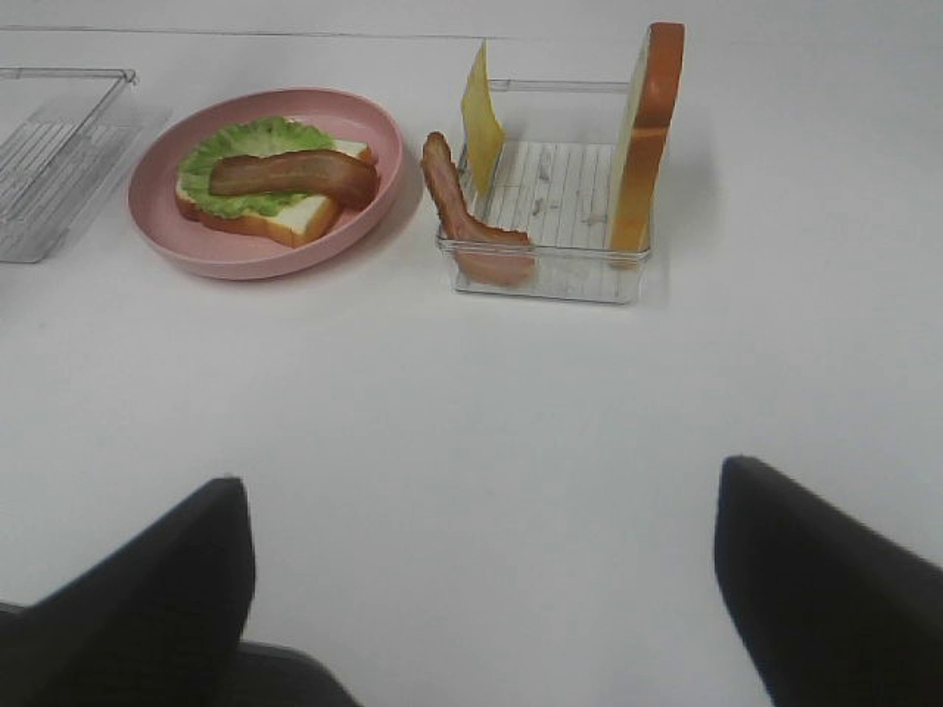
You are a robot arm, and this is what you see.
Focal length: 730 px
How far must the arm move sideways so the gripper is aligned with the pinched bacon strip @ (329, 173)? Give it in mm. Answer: The lateral offset of the pinched bacon strip @ (329, 173) from the gripper fingertips is 94 mm left.
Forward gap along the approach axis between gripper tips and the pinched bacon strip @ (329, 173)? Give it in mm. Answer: The axial distance from the jaws to the pinched bacon strip @ (329, 173) is 439 mm.
